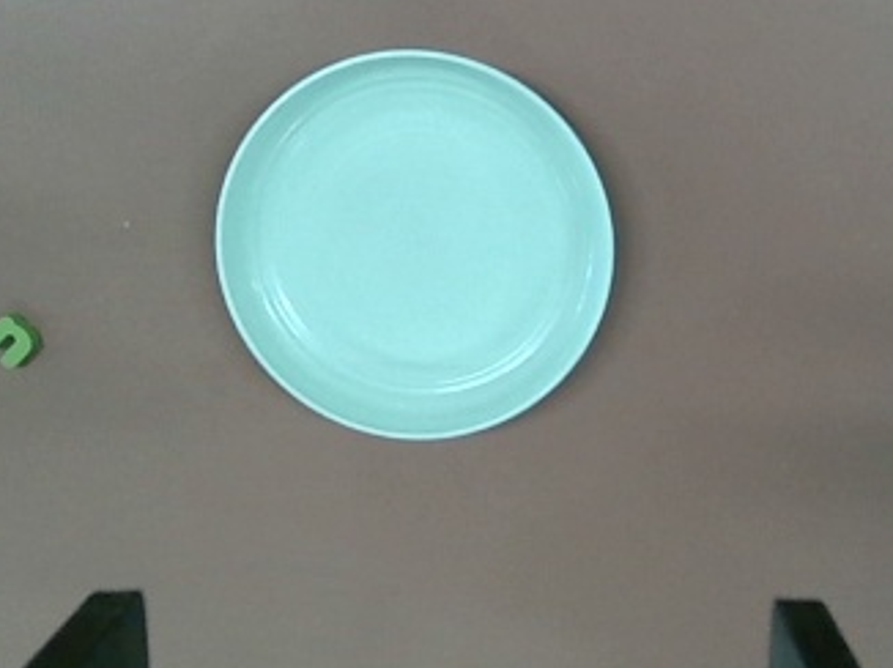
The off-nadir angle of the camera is 19°.
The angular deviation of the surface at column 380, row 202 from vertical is 89°.
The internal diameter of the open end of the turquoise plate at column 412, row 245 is 18.4 cm.
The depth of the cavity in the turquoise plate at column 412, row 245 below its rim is 1.8 cm.
